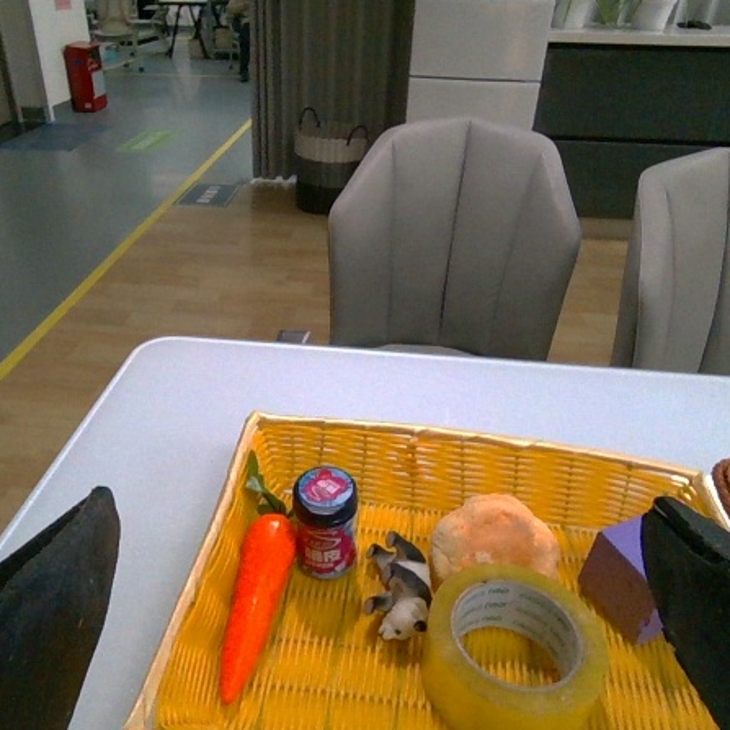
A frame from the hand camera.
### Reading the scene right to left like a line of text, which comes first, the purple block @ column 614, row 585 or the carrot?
the purple block

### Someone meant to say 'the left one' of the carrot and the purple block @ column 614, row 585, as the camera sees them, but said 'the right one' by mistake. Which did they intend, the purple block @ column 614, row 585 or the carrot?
the carrot

